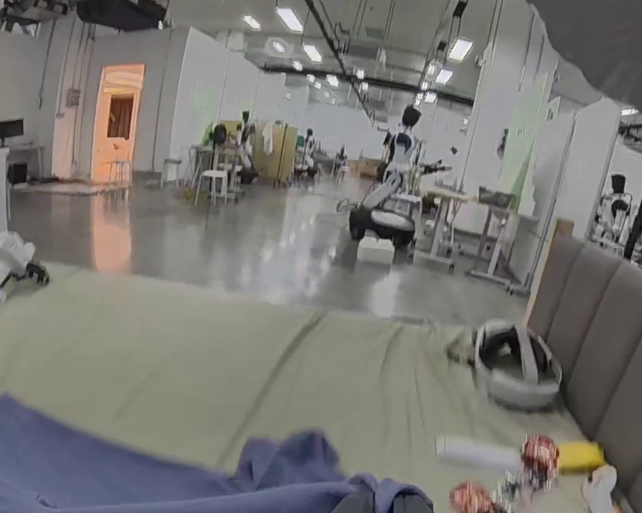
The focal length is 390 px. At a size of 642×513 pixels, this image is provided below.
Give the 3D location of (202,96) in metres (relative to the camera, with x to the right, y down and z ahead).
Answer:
(-2.303, -3.126, 7.169)

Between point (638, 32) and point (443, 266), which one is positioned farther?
point (443, 266)

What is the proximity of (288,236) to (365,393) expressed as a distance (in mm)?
3627

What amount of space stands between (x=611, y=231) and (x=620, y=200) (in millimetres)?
429

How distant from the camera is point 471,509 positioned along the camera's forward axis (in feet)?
1.432

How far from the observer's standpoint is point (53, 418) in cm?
51.9

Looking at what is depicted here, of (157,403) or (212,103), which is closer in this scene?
(157,403)

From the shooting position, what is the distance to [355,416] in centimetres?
63.8

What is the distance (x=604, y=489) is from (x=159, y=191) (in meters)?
6.680

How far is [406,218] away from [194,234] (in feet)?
7.272

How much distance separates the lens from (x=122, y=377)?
2.169 ft

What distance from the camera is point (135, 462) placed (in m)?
0.469

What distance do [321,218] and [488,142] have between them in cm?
274.5

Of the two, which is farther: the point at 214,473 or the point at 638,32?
the point at 638,32

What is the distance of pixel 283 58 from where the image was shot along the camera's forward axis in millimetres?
7482

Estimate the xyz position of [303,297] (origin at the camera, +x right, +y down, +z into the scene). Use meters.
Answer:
(-0.117, 0.266, 2.583)

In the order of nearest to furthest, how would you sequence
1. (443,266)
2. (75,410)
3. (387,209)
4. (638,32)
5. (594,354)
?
(75,410) → (594,354) → (638,32) → (443,266) → (387,209)

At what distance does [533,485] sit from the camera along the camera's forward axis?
0.474 m

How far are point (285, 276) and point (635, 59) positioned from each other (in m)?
2.564

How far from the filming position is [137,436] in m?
0.521

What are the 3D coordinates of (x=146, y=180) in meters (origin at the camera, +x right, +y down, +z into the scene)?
(-3.226, -1.494, 6.945)

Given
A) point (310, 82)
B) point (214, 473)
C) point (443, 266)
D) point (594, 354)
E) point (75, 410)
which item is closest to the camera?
point (214, 473)

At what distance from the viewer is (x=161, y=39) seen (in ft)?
21.294
